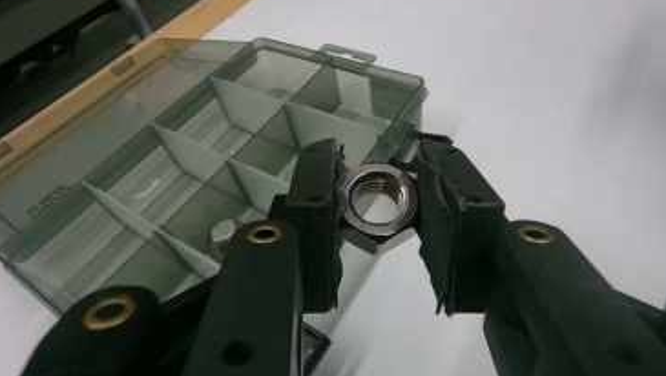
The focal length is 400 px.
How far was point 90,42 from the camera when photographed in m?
1.867

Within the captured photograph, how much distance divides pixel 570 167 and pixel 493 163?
0.137 ft

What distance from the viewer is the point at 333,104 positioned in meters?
0.269

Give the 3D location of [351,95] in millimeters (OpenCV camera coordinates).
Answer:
(13, -62, 265)

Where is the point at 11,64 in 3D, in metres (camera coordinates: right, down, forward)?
(-1.348, -0.519, 1.712)

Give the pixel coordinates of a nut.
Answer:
(382, 198)

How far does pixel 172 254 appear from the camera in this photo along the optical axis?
19.7 centimetres

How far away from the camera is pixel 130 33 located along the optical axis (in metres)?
1.872

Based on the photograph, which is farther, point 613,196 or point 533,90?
point 533,90

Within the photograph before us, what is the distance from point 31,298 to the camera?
0.731 feet

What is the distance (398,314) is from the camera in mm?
182

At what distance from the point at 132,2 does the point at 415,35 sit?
5.326 feet

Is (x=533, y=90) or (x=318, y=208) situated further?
(x=533, y=90)

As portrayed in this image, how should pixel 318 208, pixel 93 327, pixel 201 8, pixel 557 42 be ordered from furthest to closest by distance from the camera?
pixel 201 8 > pixel 557 42 > pixel 318 208 > pixel 93 327

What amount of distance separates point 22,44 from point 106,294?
70.17 inches

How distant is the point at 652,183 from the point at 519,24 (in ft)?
0.571

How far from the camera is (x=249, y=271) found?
6.3 centimetres

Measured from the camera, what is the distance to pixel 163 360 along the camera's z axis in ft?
0.205
